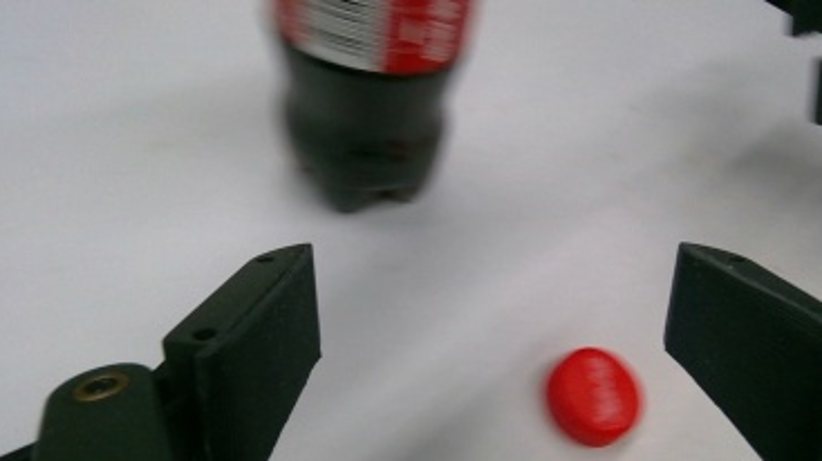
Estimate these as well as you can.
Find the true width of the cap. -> around 3.1 cm
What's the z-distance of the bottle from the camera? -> around 15.6 cm
